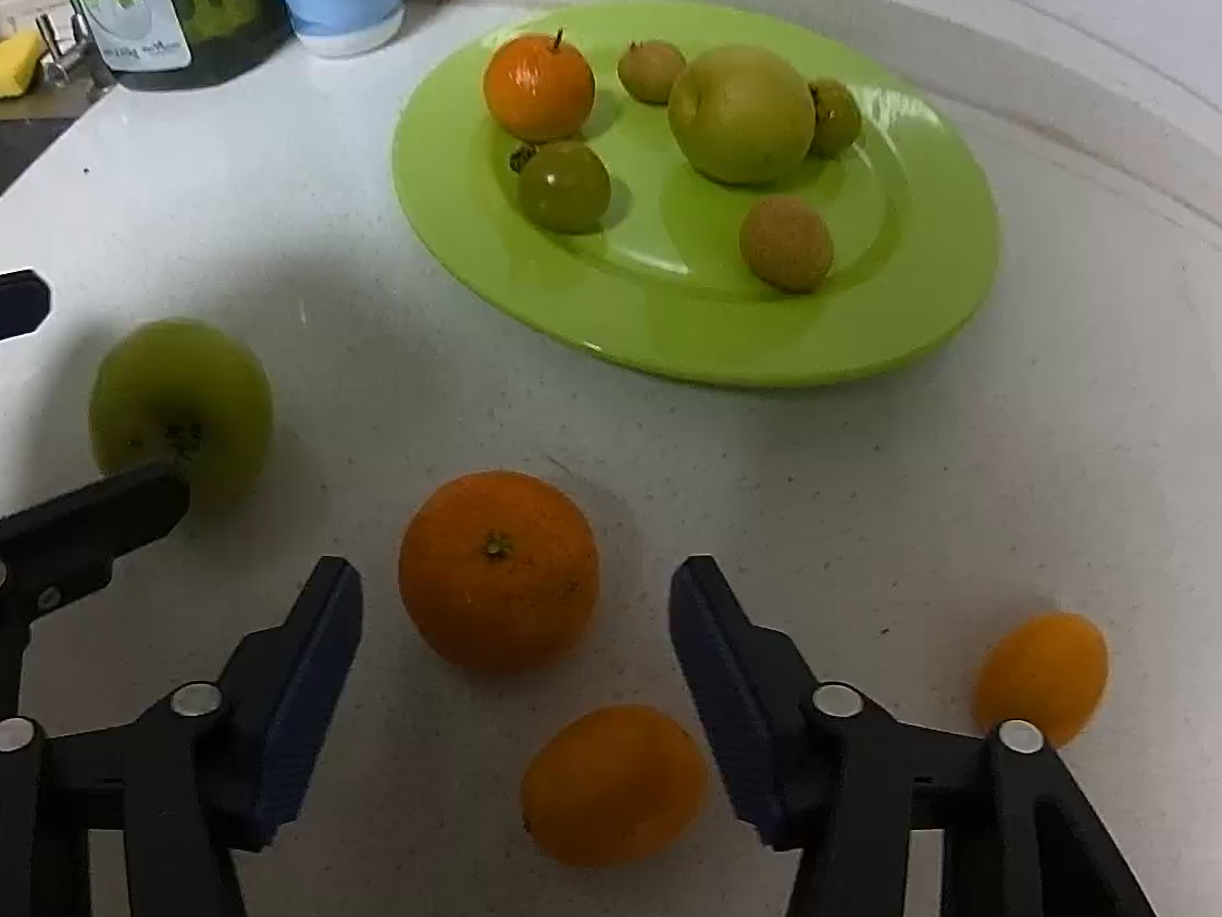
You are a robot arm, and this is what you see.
(1) How wide should I open the fingers to get around the large orange? A rough figure will do. Spell it out.
Solution: four centimetres
(2) Check which of the large orange and the green plate is farther from the camera.
Solution: the green plate
